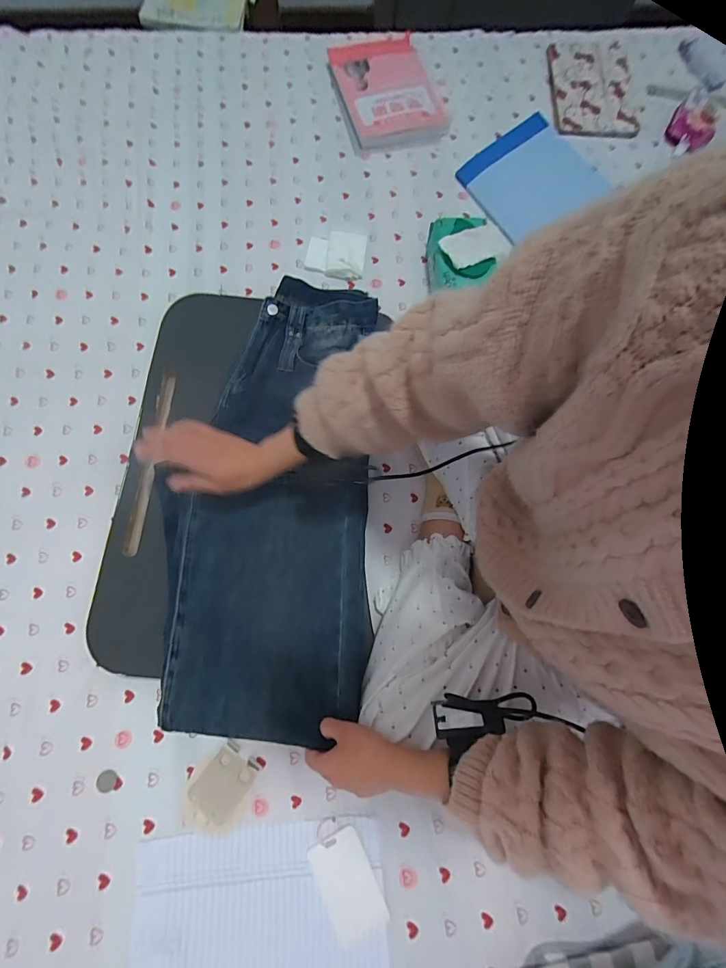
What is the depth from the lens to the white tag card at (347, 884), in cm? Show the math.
Edge pixels: (328, 834), (367, 939)
Physical size parallel to the image plane: about 13.6 cm
Apparent size = sqrt((367 - 328)^2 + (939 - 834)^2) = 112 px
Focal length: about 400 px
Distance = focal length * physical size / apparent size = 400 * 13.6 / 112 = 48.6 cm
